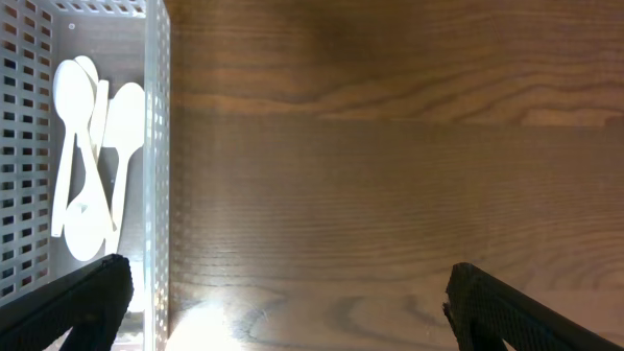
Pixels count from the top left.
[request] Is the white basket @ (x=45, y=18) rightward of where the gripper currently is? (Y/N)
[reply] N.
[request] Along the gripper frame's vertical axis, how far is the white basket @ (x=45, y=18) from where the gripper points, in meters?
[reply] Up 0.063 m.
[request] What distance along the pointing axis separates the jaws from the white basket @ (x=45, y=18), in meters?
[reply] 0.254 m.
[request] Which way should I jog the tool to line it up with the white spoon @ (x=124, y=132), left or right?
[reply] Left.
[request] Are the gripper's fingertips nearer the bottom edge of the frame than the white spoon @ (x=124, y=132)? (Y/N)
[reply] Y.
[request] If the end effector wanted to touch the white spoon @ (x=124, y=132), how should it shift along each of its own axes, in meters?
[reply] Left 0.154 m, then down 0.035 m, then forward 0.226 m.
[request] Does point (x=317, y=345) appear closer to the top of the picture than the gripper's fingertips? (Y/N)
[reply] N.
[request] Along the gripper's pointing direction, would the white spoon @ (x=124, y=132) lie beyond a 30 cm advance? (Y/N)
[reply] N.
